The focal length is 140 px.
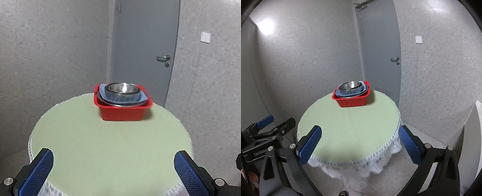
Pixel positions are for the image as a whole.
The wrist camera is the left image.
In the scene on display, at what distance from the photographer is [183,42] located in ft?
4.305

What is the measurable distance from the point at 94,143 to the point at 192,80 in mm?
1238

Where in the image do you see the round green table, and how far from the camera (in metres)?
(108, 144), 0.511 metres

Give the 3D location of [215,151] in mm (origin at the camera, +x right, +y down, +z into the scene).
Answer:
(1073, 572, 1296)

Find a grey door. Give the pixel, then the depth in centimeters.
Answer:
(145, 34), 160.6 centimeters

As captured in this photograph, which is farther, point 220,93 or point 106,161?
point 220,93

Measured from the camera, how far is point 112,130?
587 mm

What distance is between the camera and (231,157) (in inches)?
45.38

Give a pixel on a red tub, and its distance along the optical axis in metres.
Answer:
[121,113], 0.618 metres

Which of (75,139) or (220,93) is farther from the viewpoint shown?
(220,93)

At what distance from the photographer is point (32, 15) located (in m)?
1.109

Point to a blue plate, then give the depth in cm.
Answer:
(143, 98), 63.1 cm

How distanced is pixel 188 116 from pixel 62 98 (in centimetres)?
153.0

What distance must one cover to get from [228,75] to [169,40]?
0.710 meters

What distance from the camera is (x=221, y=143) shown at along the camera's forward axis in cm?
123.5

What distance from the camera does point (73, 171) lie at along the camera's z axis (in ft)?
1.265

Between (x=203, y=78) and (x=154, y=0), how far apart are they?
3.326ft

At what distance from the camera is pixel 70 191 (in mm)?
318

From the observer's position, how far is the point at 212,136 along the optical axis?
51.55 inches

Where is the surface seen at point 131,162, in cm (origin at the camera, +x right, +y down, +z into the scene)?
(3.9, 20.9, 44.4)

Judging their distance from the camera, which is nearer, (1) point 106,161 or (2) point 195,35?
(1) point 106,161
